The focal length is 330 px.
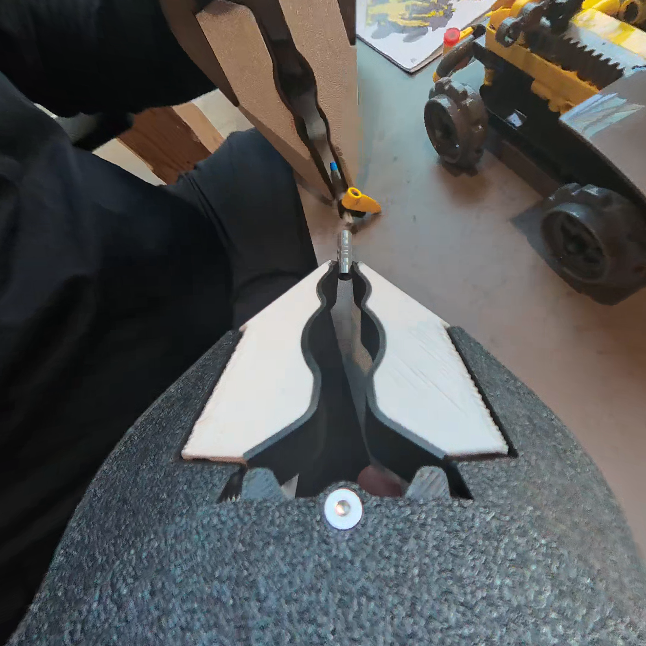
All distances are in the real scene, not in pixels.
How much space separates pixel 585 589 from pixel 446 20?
0.28 m

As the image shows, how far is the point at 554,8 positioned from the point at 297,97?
0.17m

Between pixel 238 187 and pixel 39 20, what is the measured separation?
19.7 cm

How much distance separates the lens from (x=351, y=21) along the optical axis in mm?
135

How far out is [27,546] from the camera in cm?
24.3

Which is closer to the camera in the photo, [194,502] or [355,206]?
[194,502]

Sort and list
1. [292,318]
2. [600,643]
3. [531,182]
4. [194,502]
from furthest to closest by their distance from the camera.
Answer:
[531,182], [292,318], [194,502], [600,643]

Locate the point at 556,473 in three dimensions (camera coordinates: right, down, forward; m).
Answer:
(0.043, 0.027, 0.060)

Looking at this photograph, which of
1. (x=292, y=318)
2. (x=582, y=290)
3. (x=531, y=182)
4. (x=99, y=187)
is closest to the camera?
(x=292, y=318)

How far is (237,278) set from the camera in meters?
0.33

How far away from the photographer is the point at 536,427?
0.07 metres

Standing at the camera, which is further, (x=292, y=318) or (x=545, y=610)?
(x=292, y=318)

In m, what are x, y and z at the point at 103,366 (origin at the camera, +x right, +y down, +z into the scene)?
(-0.141, 0.026, 0.226)

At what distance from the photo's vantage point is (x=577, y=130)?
0.08 meters

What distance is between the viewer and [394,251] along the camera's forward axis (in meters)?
0.16

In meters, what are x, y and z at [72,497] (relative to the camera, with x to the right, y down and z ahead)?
(-0.167, 0.114, 0.244)

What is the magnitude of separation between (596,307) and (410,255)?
0.256ft

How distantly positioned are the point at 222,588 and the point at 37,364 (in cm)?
21.7

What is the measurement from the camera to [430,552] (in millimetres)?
49

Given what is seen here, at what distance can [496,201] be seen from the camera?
0.481 ft

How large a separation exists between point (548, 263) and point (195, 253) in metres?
0.27

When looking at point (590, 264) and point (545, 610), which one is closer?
point (545, 610)

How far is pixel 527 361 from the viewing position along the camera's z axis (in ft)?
0.41
